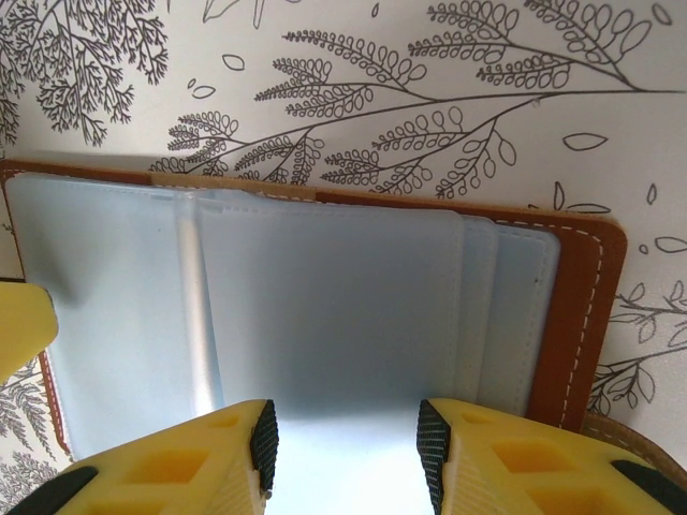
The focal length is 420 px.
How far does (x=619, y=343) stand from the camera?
0.080 meters

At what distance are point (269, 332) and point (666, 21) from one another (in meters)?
0.092

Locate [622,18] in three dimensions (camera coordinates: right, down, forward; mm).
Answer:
(43, -37, 65)

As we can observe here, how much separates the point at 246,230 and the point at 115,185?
0.126ft

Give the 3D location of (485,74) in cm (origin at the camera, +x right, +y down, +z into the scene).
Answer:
(2.5, -3.2, 7.4)

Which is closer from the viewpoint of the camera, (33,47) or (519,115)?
(519,115)

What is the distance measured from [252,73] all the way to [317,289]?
0.157 ft

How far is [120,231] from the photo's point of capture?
4.14 inches

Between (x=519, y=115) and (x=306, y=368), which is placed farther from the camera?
(x=306, y=368)

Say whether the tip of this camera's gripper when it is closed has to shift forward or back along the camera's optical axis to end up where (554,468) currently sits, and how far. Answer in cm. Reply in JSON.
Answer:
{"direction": "back", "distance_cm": 2.5}

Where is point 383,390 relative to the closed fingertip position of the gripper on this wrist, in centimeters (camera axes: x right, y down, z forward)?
(0.7, -0.6, 0.0)

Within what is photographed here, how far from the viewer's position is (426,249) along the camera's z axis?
0.080 metres

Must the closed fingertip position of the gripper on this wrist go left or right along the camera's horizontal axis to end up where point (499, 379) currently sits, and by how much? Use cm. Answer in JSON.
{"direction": "right", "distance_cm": 3.0}

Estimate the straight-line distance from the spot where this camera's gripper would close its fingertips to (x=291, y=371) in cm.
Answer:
1.8

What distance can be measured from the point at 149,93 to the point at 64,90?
0.090 feet

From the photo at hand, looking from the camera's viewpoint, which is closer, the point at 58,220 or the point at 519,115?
the point at 519,115

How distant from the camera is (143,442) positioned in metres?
0.070

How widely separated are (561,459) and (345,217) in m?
0.056

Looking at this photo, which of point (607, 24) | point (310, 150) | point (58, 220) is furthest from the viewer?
point (58, 220)

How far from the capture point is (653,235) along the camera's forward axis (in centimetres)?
7.3

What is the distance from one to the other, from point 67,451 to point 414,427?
0.142 meters

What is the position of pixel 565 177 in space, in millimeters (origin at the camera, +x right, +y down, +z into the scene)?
(39, -14, 75)

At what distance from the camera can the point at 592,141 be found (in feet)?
0.235

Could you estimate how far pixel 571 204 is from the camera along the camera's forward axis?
7.6 cm

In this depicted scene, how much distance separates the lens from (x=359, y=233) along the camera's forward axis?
0.274 ft

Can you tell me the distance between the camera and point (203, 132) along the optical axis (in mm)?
97

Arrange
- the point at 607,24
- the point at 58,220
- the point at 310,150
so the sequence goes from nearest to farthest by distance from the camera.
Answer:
1. the point at 607,24
2. the point at 310,150
3. the point at 58,220
